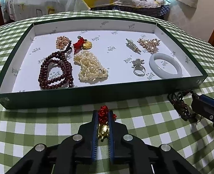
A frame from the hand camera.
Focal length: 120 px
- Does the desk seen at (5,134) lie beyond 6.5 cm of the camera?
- yes
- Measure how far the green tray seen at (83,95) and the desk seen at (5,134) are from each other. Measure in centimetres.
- 11.3 cm
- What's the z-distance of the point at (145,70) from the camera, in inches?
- 7.7 in
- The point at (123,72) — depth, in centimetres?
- 18.5 cm
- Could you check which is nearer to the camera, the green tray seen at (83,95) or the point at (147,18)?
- the green tray seen at (83,95)
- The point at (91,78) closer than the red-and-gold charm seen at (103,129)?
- no
